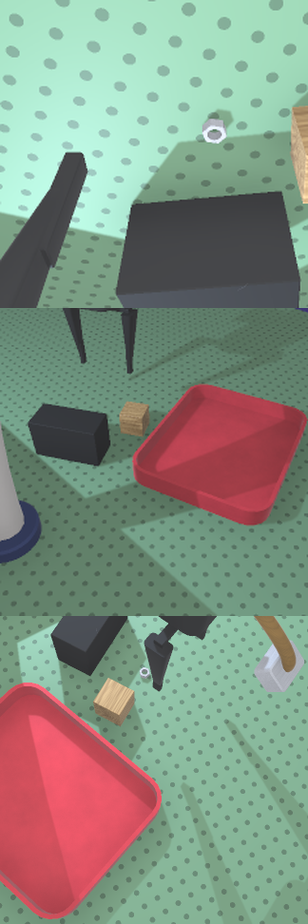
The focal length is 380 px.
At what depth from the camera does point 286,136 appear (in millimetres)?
221

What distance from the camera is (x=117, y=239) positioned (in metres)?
0.31

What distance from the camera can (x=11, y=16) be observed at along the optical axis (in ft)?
0.61

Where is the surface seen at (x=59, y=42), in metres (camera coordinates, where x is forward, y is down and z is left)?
(0.193, -0.056, 0.047)

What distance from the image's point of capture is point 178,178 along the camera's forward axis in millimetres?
256

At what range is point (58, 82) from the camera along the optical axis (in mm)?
211

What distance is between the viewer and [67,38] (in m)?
0.19

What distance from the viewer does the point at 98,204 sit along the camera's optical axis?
283 millimetres

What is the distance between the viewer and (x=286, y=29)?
0.17 metres

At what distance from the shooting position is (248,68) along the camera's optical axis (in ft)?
0.63
